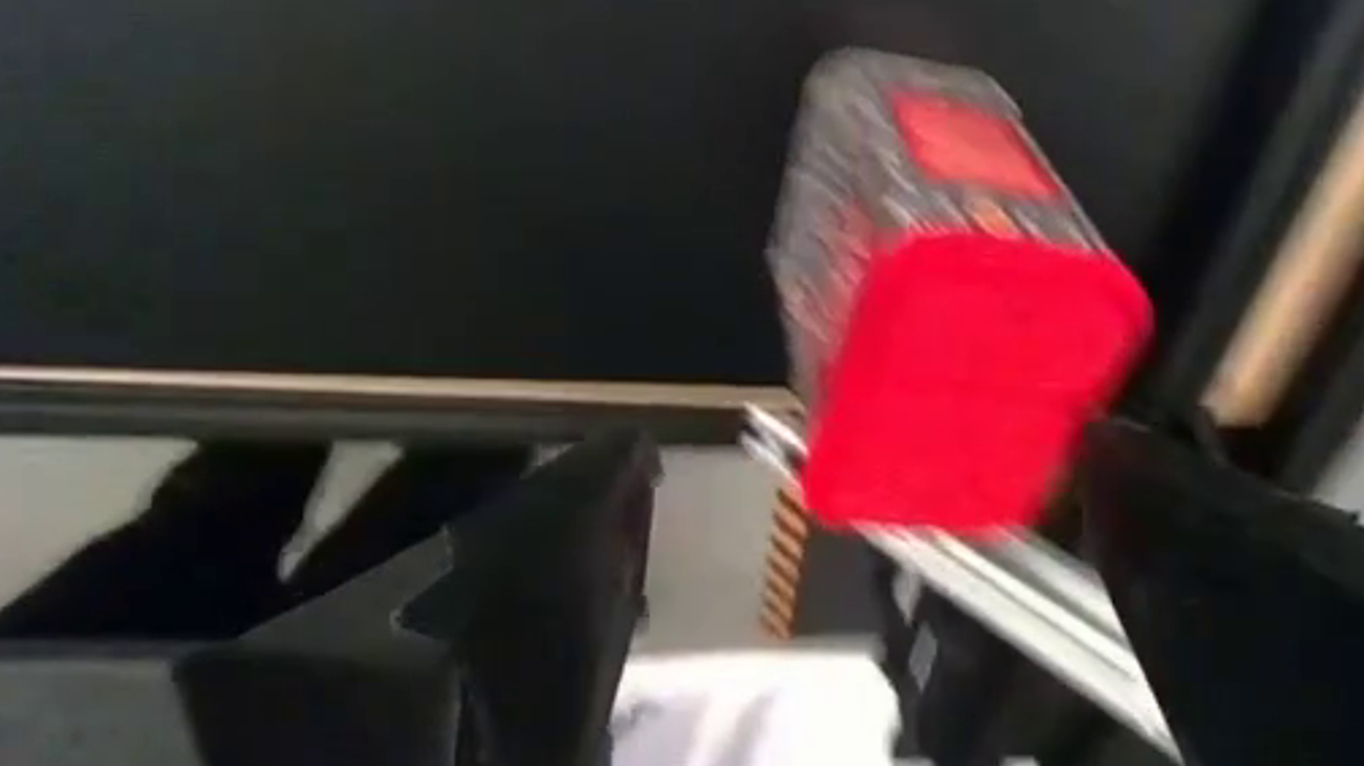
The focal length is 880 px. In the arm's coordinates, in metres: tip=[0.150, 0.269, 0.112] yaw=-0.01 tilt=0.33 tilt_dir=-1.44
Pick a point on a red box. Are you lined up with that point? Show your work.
Red box: at (956, 331)
Where the gripper would land: (850, 263)
Offset right in the image ≈ 0.016 m
Offset up in the image ≈ -0.006 m
Image right, in the arm's axes = (cos(yaw), sin(yaw)) = (cos(-0.01), sin(-0.01)) = (1.000, -0.010)
Image up, in the arm's axes = (-sin(yaw), cos(yaw)) = (0.010, 1.000)
Move = offset right * image right + offset up * image up = 0.016 * (1.000, -0.010) + (-0.006) * (0.010, 1.000) = (0.016, -0.006) m
Goal = tip + move = (0.150, 0.269) + (0.016, -0.006) = (0.166, 0.263) m
Distance to move = sqrt(0.016^2 + (-0.006)^2) = 0.017 m
Lined up (within 0.02 m)? 0.017 < 0.02, so yes
